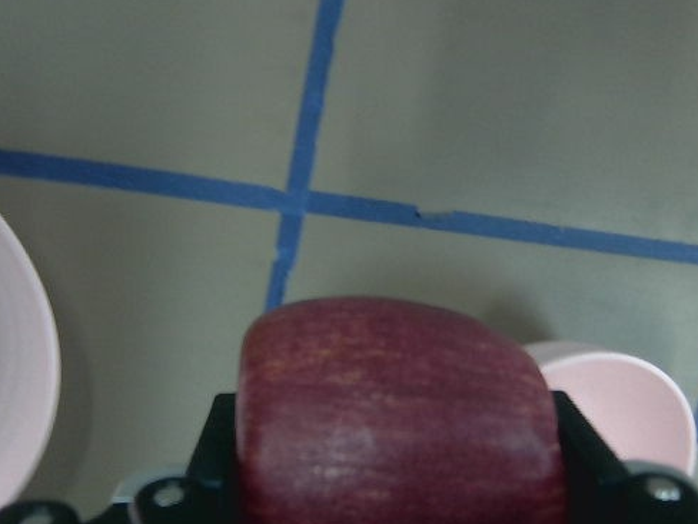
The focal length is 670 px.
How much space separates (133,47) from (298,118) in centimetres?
6.7

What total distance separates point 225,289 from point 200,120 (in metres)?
0.070

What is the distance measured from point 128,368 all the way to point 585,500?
21.0 centimetres

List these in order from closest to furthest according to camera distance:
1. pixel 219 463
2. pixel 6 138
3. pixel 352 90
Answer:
1. pixel 219 463
2. pixel 6 138
3. pixel 352 90

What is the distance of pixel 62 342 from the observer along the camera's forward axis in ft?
0.888

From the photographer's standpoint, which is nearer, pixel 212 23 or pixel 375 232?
pixel 212 23

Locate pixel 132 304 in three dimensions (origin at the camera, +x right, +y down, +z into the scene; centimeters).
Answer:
(-8.9, 1.7, 27.3)

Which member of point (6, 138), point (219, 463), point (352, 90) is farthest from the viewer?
point (352, 90)

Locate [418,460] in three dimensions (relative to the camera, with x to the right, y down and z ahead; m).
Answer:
(0.012, 0.035, 0.117)

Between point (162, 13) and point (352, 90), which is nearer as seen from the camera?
point (162, 13)

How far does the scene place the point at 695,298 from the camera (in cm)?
34.3

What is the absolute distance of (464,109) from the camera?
0.286 m

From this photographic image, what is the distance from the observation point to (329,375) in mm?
124

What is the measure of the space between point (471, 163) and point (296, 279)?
0.299 ft

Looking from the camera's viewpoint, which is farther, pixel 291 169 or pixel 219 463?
pixel 291 169

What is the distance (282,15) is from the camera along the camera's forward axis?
0.258 m

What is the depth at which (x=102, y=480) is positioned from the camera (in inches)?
11.45

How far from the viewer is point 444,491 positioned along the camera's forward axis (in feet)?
0.380

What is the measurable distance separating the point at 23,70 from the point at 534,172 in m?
0.212

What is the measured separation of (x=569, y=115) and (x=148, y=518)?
0.846 feet

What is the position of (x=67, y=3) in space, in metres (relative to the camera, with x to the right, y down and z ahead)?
(-0.101, -0.093, 0.239)

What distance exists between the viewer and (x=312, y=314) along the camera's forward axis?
14.0 centimetres

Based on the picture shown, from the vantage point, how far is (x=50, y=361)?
244 millimetres
